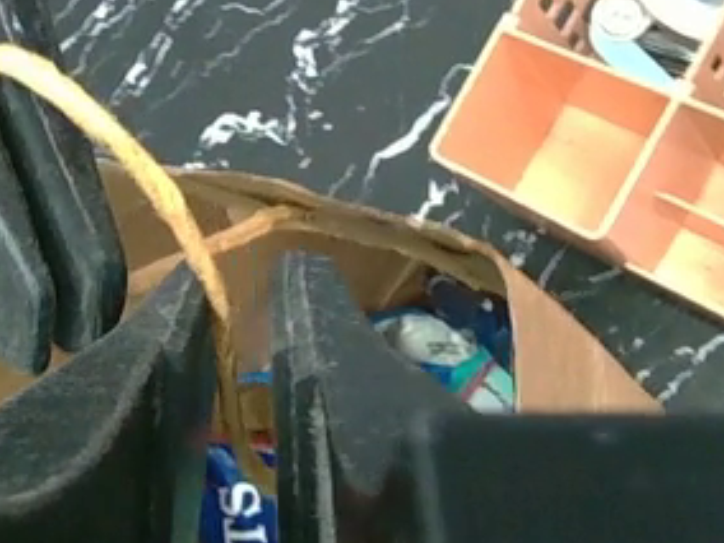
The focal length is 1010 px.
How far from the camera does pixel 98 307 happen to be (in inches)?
4.75

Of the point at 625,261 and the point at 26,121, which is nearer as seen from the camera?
the point at 26,121

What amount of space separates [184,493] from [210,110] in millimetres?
519

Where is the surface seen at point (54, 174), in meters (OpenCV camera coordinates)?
(-0.038, -0.012, 0.120)

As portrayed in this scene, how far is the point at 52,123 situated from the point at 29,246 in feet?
0.054

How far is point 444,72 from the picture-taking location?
0.531 m

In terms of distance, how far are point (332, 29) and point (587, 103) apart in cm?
17.7

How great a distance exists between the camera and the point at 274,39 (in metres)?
0.592

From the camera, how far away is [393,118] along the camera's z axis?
0.540 m

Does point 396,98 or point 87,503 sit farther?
point 396,98

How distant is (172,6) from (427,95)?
0.209 metres

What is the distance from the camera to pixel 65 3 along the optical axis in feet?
2.278

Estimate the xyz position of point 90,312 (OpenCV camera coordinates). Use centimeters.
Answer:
(-3.3, 0.5, 12.0)

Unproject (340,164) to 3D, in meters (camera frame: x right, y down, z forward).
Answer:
(-0.012, -0.059, 0.550)

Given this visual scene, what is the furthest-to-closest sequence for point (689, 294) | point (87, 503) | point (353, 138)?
point (353, 138), point (689, 294), point (87, 503)

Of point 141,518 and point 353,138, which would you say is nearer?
point 141,518

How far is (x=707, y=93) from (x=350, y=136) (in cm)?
21.0

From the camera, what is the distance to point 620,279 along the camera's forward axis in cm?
46.4

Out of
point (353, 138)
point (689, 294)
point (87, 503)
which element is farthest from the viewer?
point (353, 138)

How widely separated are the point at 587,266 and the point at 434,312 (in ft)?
0.259

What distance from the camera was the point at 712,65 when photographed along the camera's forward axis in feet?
1.303

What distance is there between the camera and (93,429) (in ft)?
0.264

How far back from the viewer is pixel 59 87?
12.0 cm
